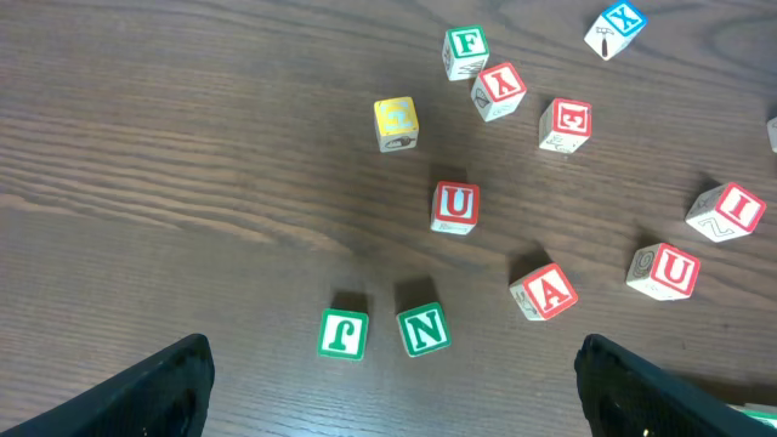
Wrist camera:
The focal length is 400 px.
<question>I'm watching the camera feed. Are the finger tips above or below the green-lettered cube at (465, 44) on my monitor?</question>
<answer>Below.</answer>
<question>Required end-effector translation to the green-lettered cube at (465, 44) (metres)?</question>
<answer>Right: 0.061 metres, up: 0.059 metres, forward: 0.282 metres.</answer>
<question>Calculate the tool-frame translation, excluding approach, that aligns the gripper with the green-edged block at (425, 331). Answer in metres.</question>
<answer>Right: 0.023 metres, down: 0.108 metres.</answer>
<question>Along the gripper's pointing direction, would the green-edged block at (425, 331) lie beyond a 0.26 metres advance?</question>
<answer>Nope.</answer>
